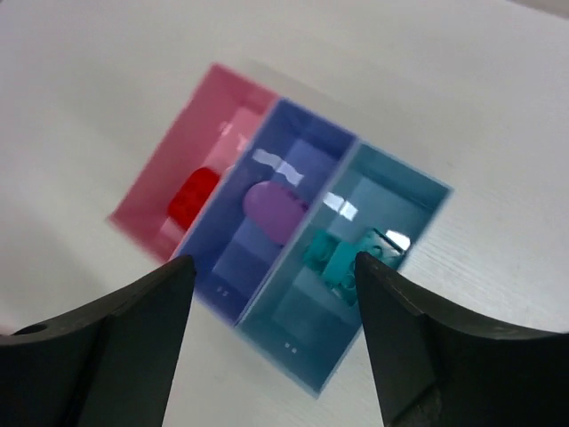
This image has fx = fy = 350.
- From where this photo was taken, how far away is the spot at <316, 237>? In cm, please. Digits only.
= 28.8
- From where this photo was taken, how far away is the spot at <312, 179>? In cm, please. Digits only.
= 33.1
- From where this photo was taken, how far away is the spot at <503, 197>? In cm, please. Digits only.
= 28.8
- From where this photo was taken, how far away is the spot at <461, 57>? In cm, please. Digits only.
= 31.9
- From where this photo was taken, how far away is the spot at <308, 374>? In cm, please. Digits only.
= 24.9
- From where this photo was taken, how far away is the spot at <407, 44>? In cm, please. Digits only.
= 33.5
